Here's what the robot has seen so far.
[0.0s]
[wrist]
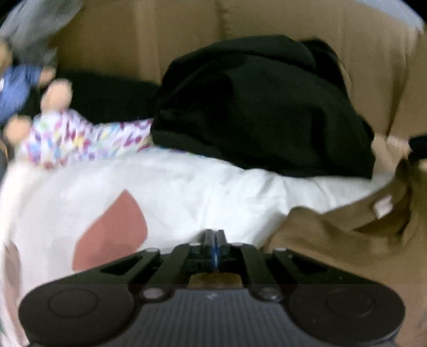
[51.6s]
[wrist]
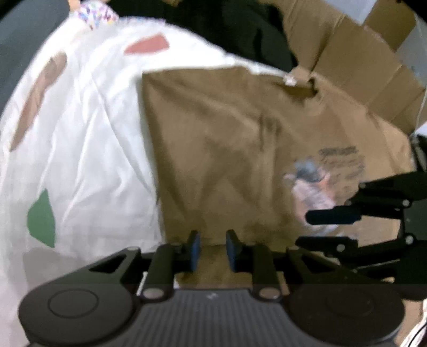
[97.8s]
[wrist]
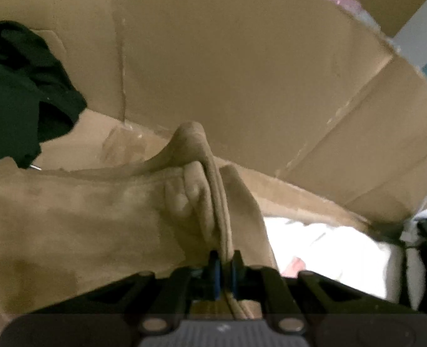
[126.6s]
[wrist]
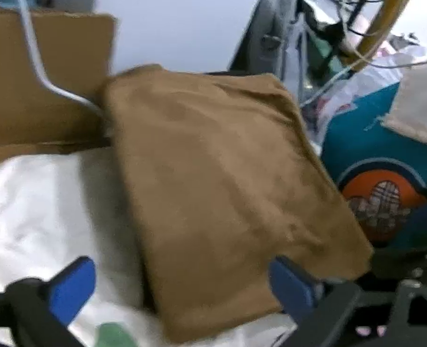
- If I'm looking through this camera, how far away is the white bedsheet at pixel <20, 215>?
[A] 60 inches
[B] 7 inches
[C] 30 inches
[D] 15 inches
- D
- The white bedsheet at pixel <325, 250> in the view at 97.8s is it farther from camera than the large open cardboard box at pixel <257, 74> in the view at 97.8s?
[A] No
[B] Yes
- B
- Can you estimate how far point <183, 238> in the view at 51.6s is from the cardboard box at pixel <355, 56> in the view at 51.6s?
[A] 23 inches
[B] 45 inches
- A
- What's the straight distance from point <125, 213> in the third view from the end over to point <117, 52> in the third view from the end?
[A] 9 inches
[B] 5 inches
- A
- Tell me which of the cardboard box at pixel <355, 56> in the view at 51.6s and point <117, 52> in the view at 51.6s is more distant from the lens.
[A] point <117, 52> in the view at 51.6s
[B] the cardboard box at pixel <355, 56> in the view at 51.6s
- B
